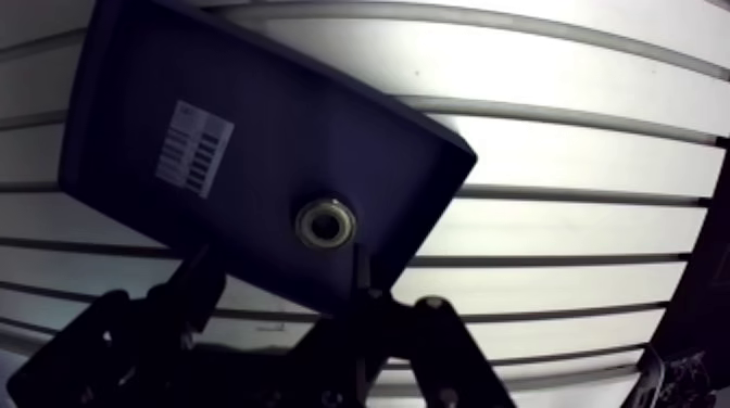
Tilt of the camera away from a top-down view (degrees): 26°
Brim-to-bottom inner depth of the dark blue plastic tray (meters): 0.025m
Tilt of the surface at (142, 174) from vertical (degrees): 88°
